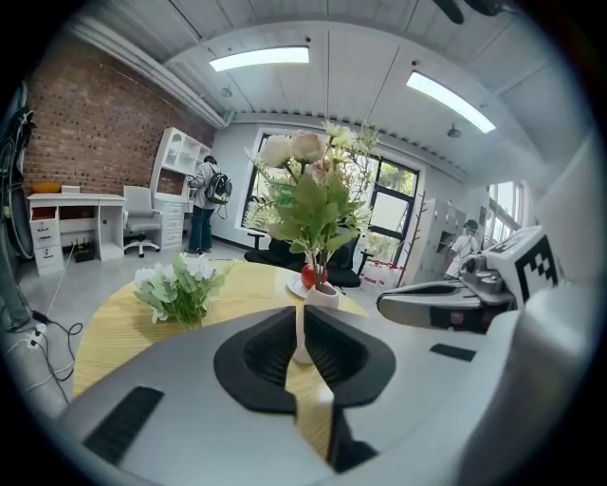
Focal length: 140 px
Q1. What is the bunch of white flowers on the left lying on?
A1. It is lying on the round wooden table.

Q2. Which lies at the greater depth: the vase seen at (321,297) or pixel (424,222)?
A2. I think pixel (424,222).

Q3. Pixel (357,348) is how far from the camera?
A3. It's roughly 0.2 feet from the lens.

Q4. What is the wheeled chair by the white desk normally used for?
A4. It is normally used for sitting on while working at a desk.

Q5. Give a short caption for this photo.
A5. Robot gripper at a vase of flowers

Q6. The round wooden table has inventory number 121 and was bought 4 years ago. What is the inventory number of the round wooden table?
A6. 121

